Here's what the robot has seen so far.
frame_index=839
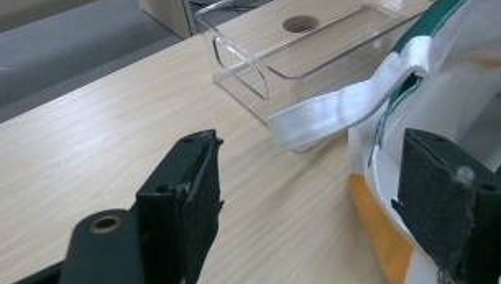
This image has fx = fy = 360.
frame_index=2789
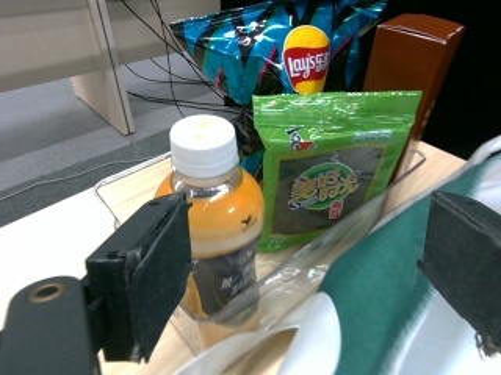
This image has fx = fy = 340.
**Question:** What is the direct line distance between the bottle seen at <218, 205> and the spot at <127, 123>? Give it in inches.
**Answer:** 63.9 in

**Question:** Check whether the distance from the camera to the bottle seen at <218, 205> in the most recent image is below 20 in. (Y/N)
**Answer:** Y

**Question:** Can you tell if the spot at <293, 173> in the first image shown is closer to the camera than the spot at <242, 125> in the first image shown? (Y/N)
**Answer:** Y

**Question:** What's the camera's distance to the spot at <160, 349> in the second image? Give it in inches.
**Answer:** 10.1 in

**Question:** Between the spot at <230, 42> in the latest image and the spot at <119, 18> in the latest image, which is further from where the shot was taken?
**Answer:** the spot at <119, 18> in the latest image

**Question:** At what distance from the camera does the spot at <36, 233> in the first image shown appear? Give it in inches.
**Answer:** 11.2 in

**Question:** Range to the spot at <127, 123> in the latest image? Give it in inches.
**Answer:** 65.2 in

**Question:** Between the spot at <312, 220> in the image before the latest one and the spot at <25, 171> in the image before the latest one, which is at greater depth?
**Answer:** the spot at <25, 171> in the image before the latest one

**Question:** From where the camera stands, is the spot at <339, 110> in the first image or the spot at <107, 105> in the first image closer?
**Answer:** the spot at <339, 110> in the first image

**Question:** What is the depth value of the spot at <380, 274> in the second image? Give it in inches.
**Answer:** 6.5 in

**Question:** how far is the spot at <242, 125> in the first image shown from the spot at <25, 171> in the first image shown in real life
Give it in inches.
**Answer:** 7.7 in

